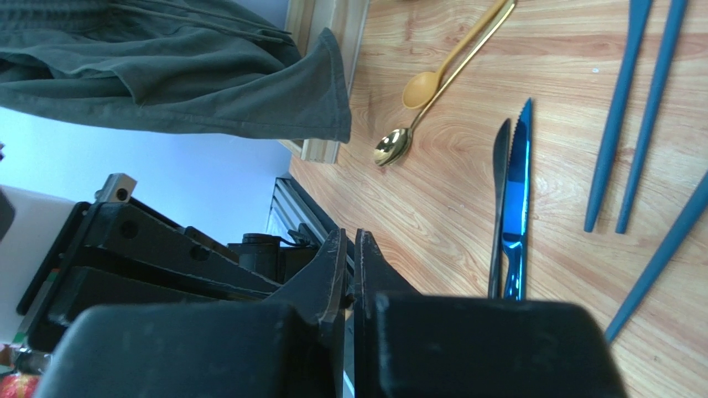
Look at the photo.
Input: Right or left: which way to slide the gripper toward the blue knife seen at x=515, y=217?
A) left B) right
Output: B)
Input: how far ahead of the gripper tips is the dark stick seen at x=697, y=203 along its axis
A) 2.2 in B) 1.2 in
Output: B)
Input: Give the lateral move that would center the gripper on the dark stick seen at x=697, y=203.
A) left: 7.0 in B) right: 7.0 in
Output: B)
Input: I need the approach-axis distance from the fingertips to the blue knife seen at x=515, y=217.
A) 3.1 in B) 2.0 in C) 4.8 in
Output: A)
